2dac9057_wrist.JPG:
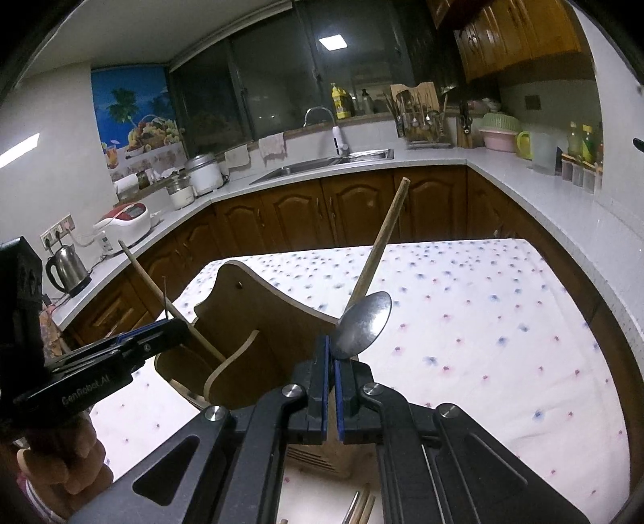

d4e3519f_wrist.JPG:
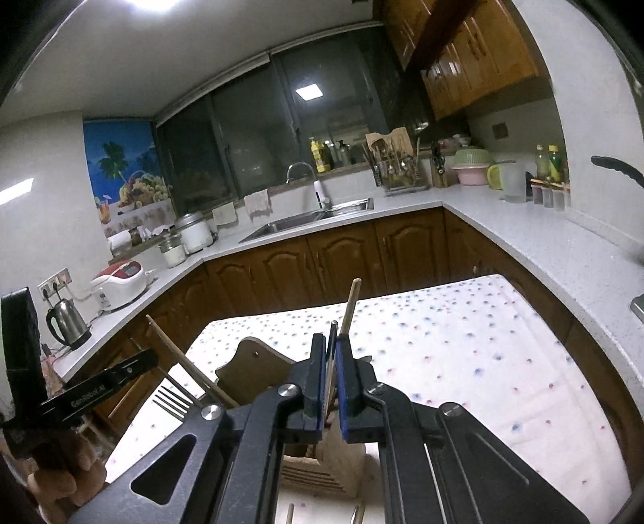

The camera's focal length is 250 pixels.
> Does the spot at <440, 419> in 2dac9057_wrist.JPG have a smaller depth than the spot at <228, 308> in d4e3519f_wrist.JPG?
yes
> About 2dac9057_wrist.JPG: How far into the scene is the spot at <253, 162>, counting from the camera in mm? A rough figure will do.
about 1698 mm
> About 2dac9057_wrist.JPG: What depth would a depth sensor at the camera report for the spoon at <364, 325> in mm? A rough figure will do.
about 105 mm
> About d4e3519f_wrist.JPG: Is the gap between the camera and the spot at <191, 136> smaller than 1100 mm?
no
